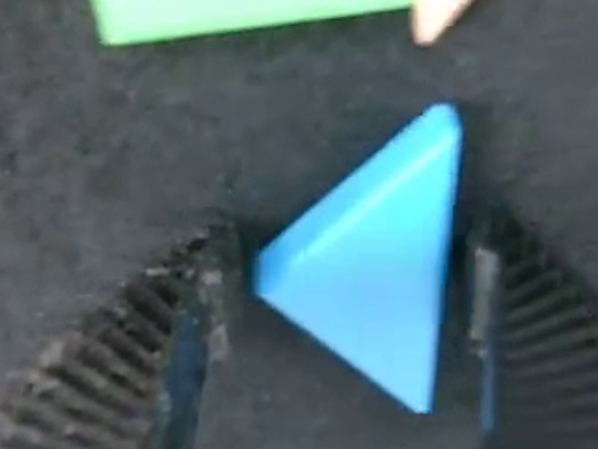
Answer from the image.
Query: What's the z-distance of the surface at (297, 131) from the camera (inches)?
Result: 4.3 inches
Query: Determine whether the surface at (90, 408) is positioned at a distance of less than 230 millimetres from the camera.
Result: yes
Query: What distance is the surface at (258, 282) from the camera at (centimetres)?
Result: 12.3 centimetres
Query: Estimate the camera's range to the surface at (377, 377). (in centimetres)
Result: 12.8 centimetres
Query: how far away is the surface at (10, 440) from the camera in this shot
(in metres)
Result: 0.090 metres
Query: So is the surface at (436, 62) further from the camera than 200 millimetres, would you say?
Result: no
